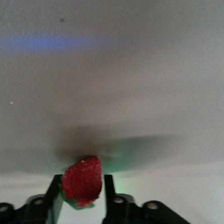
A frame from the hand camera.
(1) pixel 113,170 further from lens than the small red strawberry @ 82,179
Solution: yes
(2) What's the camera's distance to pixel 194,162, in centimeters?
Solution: 15.3 centimeters
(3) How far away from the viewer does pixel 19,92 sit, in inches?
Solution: 3.5 inches
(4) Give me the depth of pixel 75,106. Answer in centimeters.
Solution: 9.9 centimeters
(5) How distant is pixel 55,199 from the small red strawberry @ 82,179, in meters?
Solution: 0.023 meters
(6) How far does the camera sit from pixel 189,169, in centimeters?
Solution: 16.2 centimeters
